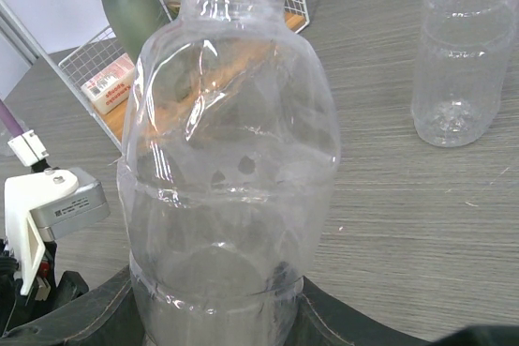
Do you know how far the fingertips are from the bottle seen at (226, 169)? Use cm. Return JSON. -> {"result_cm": 7.7}
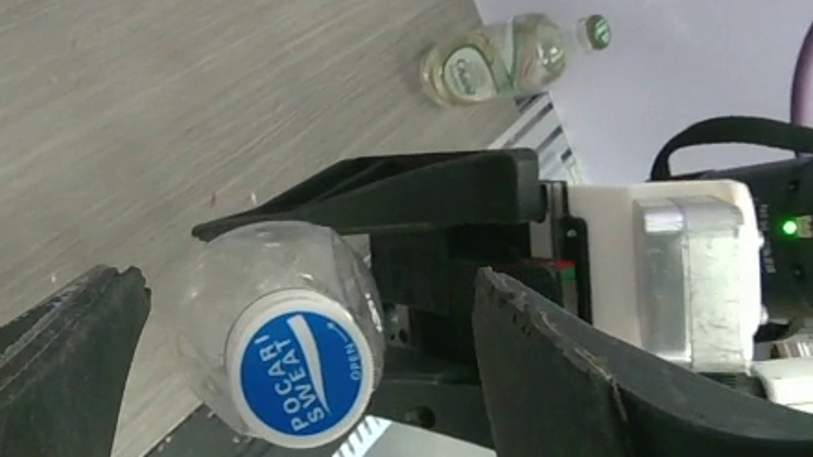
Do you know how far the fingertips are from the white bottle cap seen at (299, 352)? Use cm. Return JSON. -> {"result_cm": 1.4}
